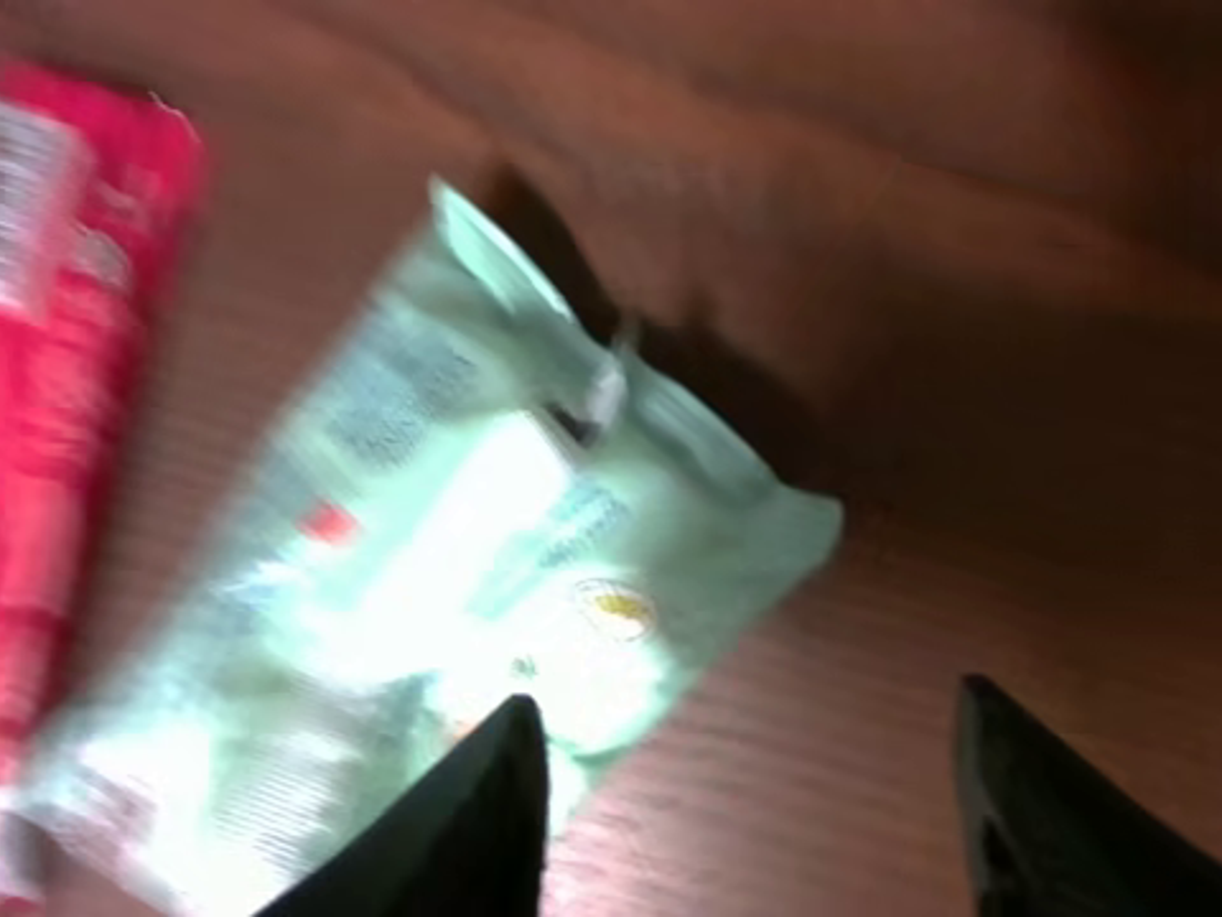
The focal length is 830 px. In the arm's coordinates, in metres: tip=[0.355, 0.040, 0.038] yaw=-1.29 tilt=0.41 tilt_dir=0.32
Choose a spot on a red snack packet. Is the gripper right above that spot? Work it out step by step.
Red snack packet: pixel (80, 154)
Going straight down, the gripper lands at: (736, 647)
Offset right in the image: about -0.112 m
Offset up in the image: about 0.084 m
Image right, in the arm's axes = (cos(yaw), sin(yaw)) = (cos(-1.29), sin(-1.29)) = (0.277, -0.961)
Image up, in the arm's axes = (-sin(yaw), cos(yaw)) = (0.961, 0.277)
Move = offset right * image right + offset up * image up = -0.112 * (0.277, -0.961) + 0.084 * (0.961, 0.277) = (0.050, 0.131) m
Goal = tip + move = (0.355, 0.040) + (0.050, 0.131) = (0.405, 0.171) m
Length of the move = sqrt(0.050^2 + 0.131^2) = 0.140 m
Lined up (within 0.02 m)? 0.140 >= 0.02, so no
